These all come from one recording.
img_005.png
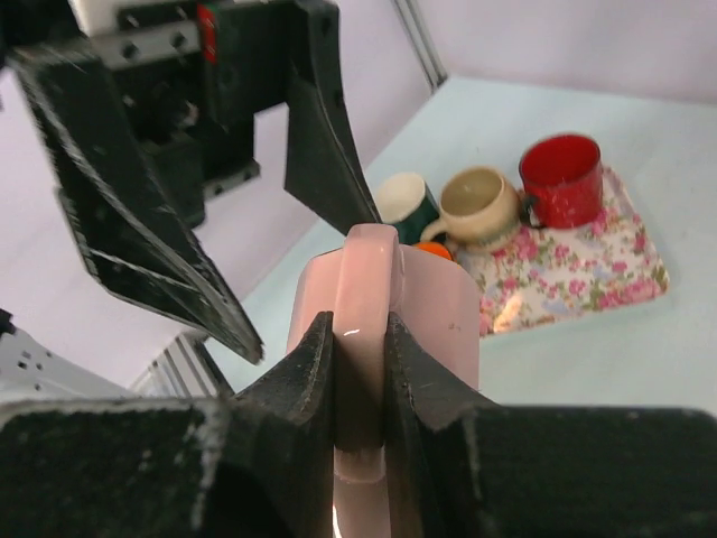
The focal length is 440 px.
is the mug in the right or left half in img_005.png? right
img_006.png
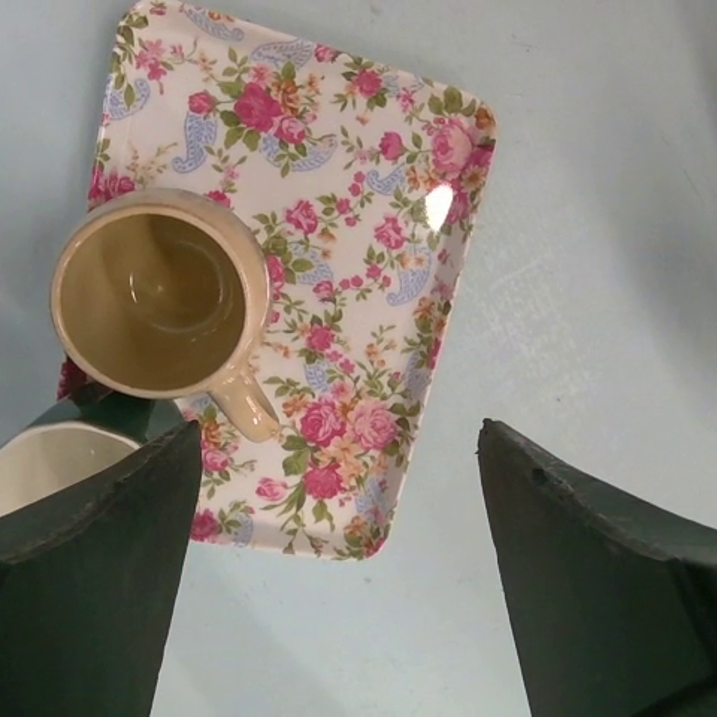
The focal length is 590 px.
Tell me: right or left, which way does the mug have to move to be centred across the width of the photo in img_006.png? right
